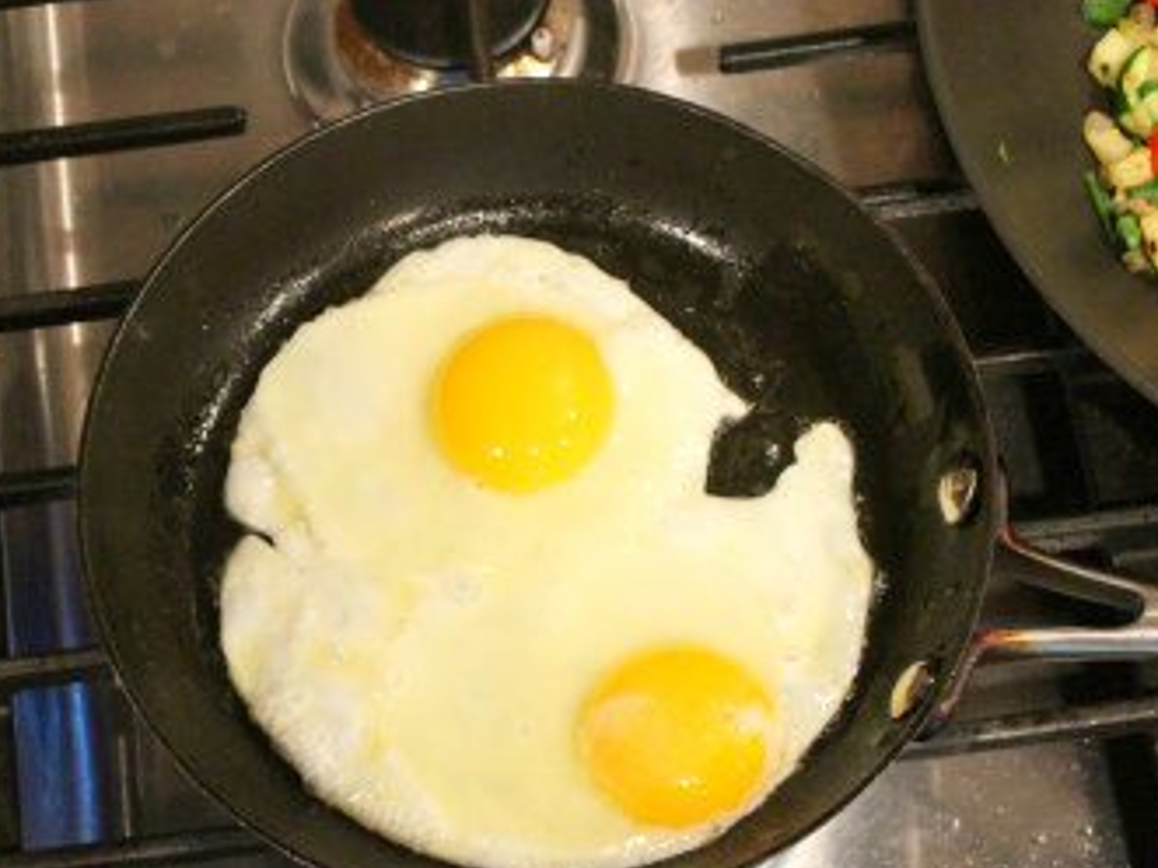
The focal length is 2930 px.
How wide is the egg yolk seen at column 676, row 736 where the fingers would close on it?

roughly 46 millimetres

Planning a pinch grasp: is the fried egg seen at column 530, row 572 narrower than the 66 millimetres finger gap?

nope

